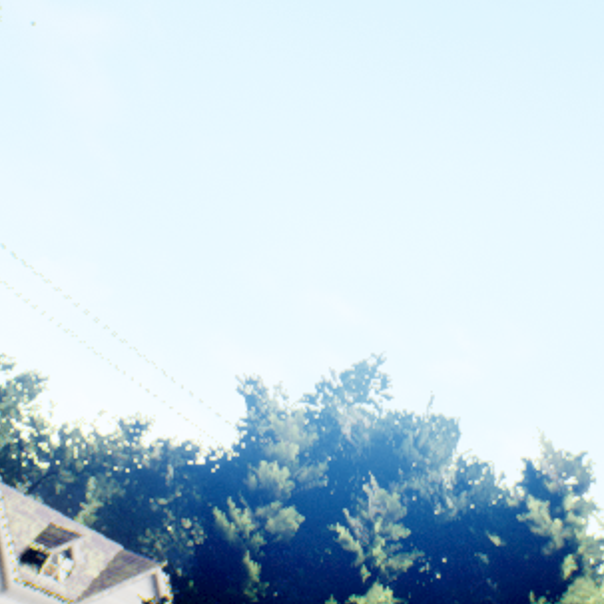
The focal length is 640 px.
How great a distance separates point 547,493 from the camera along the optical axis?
1418cm

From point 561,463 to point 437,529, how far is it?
6.72 metres

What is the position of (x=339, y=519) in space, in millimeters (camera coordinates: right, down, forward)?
(1333, 6490, 20308)

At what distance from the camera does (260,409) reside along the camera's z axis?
25424 mm

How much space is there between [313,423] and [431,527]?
670 centimetres

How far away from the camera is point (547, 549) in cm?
1361

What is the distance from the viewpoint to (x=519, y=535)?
14145 mm

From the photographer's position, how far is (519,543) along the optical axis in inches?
535

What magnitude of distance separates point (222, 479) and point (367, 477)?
5.43m

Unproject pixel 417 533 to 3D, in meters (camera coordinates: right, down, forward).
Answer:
(3.85, 7.24, 21.00)

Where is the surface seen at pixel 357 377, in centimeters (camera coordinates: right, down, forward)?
(228, 274, 2434)

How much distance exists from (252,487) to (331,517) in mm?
4053

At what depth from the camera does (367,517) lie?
16660mm

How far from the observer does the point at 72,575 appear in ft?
159

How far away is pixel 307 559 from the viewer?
22282 mm

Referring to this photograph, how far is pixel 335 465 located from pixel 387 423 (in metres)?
3.54

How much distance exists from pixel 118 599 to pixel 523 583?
139 feet

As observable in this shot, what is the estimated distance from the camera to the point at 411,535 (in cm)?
2183
